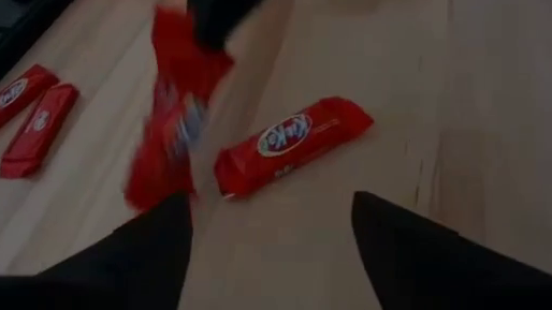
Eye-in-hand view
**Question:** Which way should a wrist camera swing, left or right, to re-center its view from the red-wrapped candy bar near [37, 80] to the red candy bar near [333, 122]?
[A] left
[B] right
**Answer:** [B] right

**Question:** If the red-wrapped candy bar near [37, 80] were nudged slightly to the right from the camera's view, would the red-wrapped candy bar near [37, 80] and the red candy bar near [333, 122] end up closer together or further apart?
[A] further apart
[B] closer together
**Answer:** [B] closer together

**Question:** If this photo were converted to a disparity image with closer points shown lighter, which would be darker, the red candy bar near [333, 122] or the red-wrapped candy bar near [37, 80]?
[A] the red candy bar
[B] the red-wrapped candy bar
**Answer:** [B] the red-wrapped candy bar

